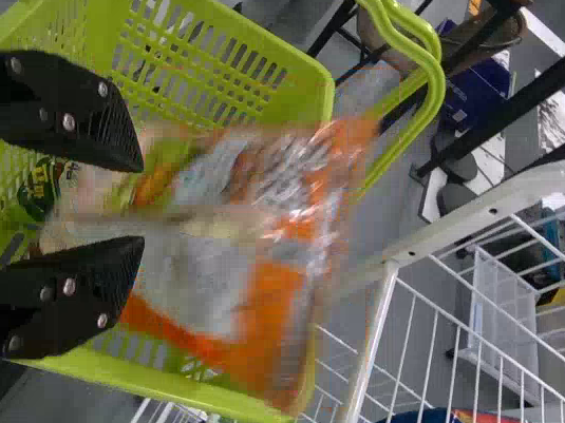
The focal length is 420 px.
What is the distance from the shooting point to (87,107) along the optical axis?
0.466 feet

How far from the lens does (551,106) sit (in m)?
3.51

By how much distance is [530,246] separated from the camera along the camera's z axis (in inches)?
87.53

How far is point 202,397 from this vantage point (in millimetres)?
243

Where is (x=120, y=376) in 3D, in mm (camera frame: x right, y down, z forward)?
(-86, 88, 222)

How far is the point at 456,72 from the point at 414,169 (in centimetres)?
58.8

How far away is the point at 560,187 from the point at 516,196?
0.02m

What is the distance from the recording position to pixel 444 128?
2.40 metres

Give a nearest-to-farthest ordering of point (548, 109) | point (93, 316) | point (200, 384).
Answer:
point (93, 316) < point (200, 384) < point (548, 109)

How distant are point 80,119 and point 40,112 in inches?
0.79

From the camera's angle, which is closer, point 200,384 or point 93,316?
point 93,316

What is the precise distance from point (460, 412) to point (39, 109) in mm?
387

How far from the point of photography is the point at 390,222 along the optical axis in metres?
1.82

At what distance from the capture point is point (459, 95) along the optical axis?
7.547 feet

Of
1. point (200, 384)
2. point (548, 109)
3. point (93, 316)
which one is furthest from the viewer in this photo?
point (548, 109)

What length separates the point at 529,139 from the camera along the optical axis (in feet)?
9.65

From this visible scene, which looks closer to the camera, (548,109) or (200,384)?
(200,384)

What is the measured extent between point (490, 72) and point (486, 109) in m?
0.26

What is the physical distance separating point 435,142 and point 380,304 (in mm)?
2168

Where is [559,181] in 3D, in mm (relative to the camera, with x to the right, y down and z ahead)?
(160, -17, 237)

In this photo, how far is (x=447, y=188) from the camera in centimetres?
208.9

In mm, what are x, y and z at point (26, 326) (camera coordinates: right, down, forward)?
(-74, 34, 121)
